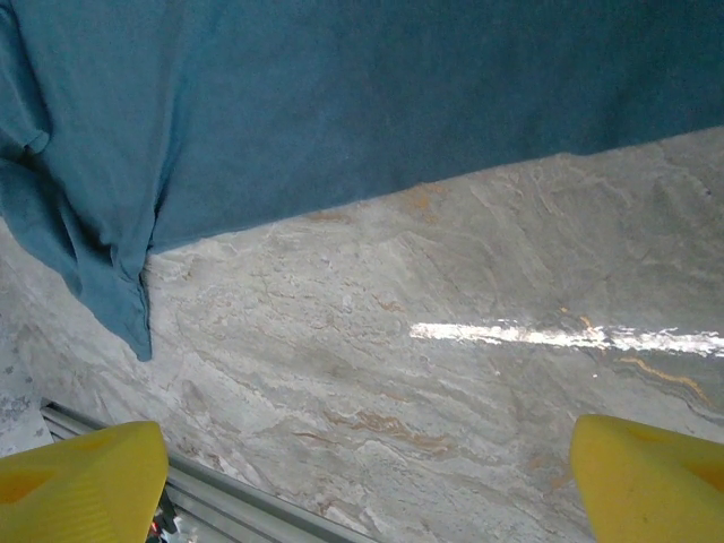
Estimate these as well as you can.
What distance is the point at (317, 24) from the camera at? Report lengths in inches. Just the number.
6.3
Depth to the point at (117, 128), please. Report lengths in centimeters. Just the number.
26.4
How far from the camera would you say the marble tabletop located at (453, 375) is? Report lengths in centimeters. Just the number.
17.9
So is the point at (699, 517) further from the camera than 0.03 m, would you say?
Yes.
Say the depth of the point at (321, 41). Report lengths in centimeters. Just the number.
16.1
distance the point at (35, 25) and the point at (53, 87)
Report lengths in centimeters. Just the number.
3.6
